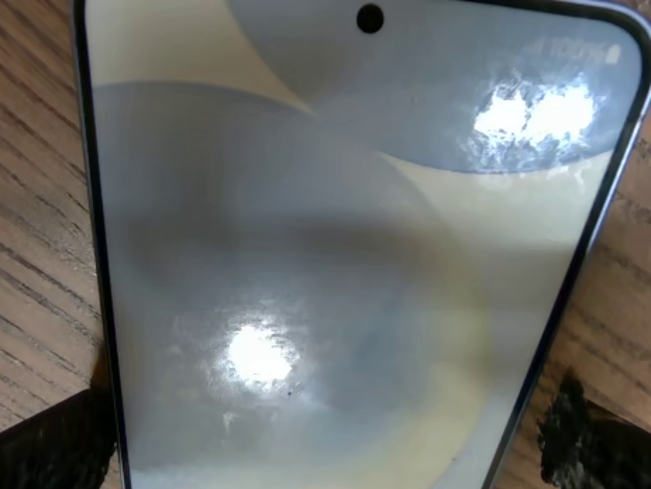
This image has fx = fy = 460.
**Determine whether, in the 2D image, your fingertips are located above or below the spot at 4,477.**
above

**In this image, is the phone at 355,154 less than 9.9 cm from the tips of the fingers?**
yes

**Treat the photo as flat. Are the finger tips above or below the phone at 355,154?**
below

